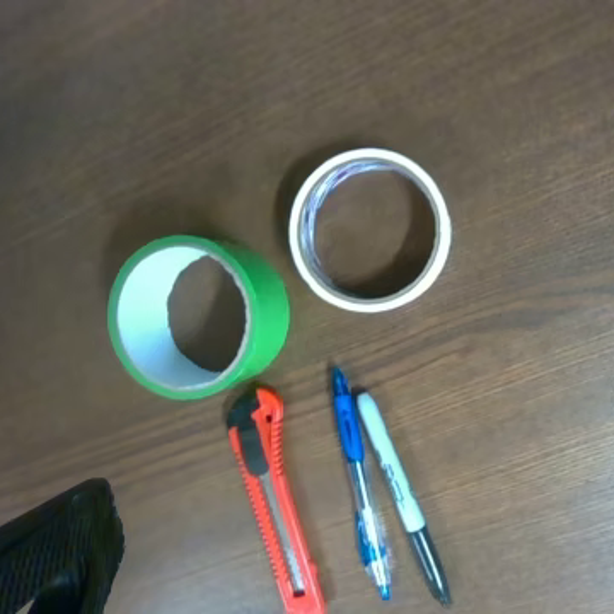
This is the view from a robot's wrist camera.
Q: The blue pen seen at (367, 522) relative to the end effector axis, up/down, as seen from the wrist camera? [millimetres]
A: Down by 188mm
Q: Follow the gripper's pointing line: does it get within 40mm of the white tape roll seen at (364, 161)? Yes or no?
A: Yes
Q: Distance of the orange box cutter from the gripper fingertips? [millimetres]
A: 260mm
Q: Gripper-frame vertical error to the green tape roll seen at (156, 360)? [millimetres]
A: Down by 93mm
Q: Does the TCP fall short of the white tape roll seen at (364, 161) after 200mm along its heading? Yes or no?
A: Yes
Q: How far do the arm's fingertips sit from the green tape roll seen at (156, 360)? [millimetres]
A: 265mm
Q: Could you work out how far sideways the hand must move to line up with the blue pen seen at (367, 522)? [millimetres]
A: Left by 13mm
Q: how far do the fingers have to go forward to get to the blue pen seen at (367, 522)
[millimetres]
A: 178mm
